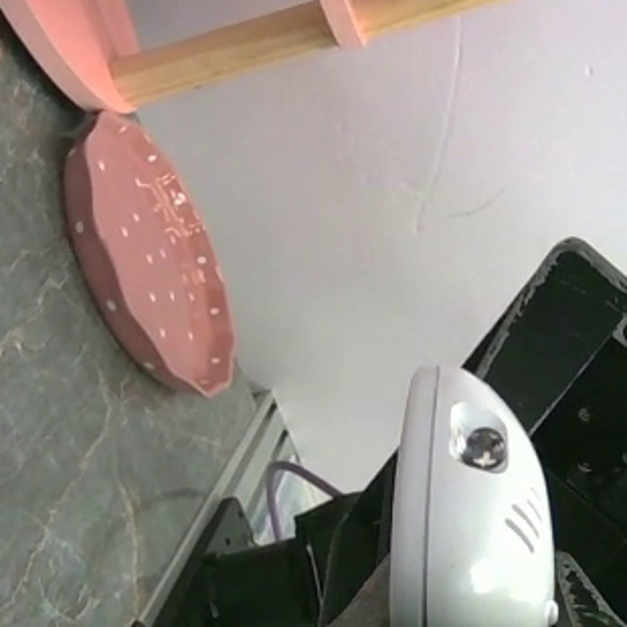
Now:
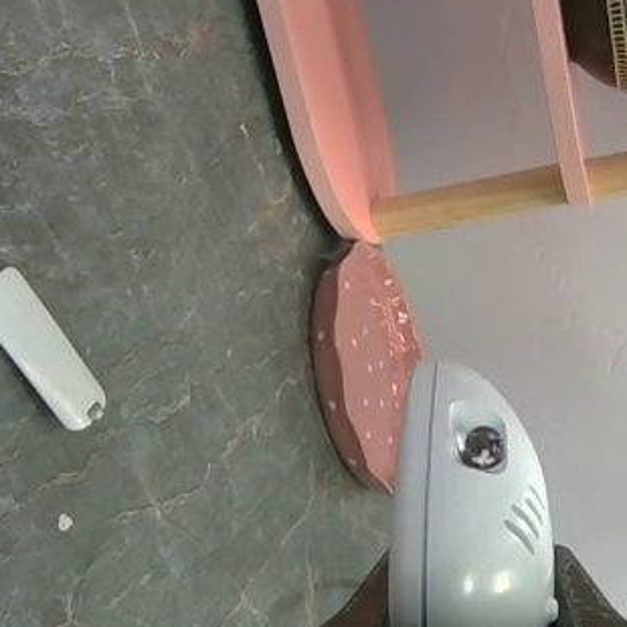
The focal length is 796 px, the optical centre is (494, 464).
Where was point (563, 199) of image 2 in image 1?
[331, 40]
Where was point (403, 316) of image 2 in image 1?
[178, 196]
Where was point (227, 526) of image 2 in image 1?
[8, 458]
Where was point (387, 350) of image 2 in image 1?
[167, 237]
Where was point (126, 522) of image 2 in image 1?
out of view
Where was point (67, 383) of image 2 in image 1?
out of view
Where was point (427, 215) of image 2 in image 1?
[181, 73]
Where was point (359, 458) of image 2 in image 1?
[156, 360]
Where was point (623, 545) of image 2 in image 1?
hidden
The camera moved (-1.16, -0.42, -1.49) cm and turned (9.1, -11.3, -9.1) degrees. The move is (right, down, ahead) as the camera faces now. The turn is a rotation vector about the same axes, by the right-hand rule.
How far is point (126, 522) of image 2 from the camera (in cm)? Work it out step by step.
Same point in image 1: out of view, so can't triangulate
Depth ≈ 33.1 cm
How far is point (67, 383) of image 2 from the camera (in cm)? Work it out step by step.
Same point in image 1: out of view, so can't triangulate
Depth ≈ 29.7 cm
